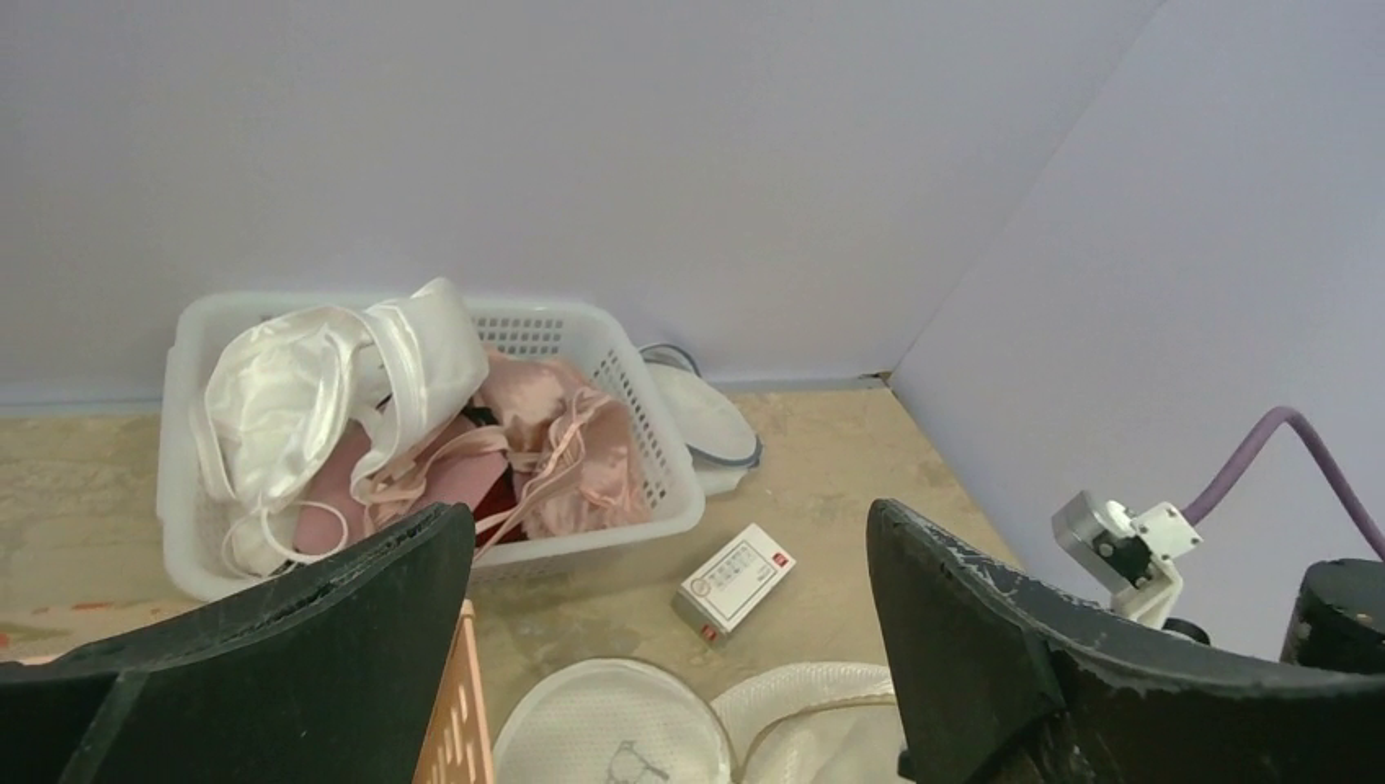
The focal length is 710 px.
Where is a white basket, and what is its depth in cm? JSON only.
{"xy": [569, 330], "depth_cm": 67.2}
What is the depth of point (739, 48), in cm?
54.6
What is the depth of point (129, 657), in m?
0.07
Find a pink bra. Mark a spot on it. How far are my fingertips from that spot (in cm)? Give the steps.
Where the fingertips would meet: pixel (667, 513), depth ≈ 14.8 cm
Pink bra: pixel (564, 441), depth ≈ 48.6 cm
Ahead = object depth − fingertip depth = 48.6 − 14.8 = 33.8 cm
Right of the fingertips ≈ -8.8 cm
Down from the fingertips ≈ 0.5 cm
Total distance = √(ahead² + right² + down²) = √(33.8² + (-8.8)² + 0.5²) = 34.9 cm
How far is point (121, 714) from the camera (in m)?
0.06
